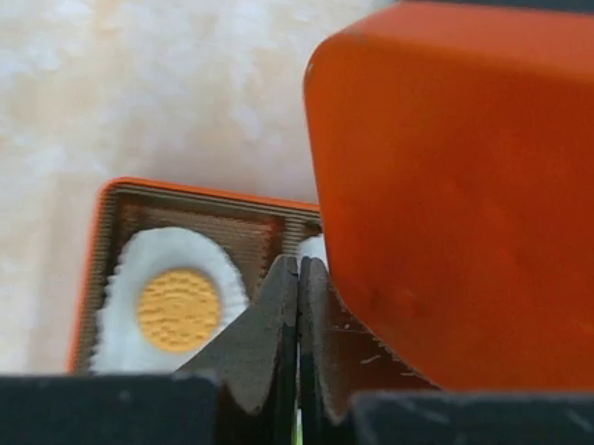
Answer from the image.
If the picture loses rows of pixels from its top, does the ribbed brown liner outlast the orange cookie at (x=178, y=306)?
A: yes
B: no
B
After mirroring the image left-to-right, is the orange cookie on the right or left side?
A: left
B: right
B
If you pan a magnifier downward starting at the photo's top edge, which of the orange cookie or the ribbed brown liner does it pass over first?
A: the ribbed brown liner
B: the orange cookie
A
